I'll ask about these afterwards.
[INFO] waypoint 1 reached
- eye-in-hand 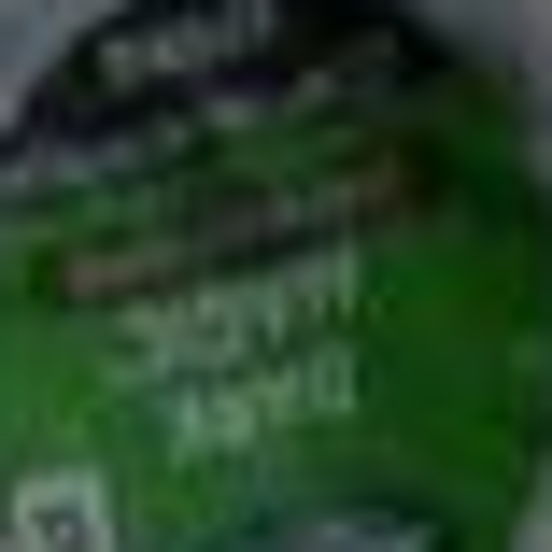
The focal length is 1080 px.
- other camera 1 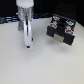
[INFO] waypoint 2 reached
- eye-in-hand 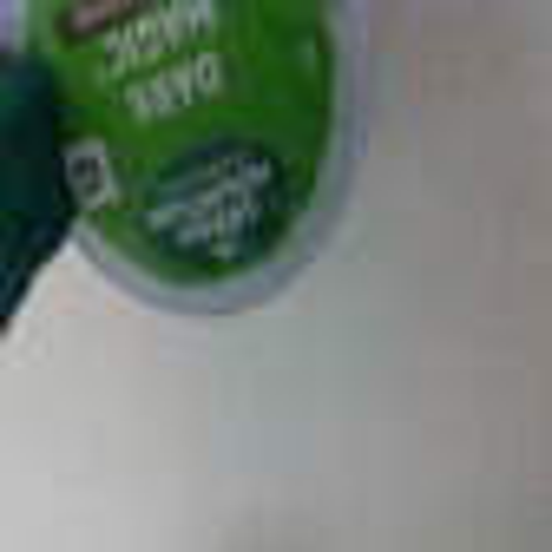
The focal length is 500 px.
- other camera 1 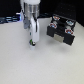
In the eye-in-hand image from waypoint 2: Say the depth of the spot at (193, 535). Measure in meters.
It's about 0.278 metres away.
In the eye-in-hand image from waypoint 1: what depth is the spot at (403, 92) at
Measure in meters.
Somewhere near 0.097 metres.
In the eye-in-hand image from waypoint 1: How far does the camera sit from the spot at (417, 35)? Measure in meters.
I'd say 0.096 metres.
